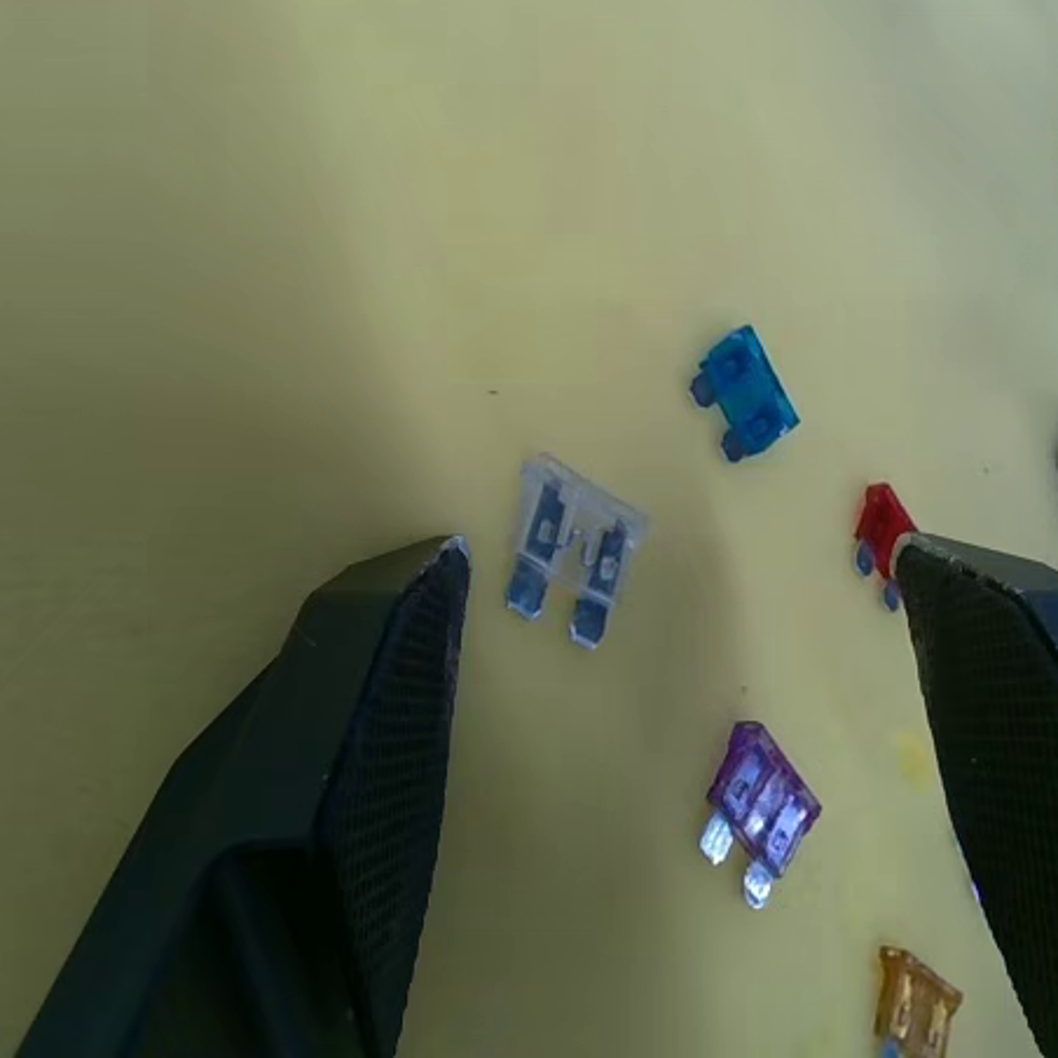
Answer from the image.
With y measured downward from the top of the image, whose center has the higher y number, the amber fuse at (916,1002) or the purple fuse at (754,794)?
The amber fuse.
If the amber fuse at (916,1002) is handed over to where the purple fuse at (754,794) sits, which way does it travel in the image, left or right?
Left.
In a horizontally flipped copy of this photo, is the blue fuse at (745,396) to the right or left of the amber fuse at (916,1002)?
Right.
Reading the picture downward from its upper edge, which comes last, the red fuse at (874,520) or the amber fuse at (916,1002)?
The amber fuse.
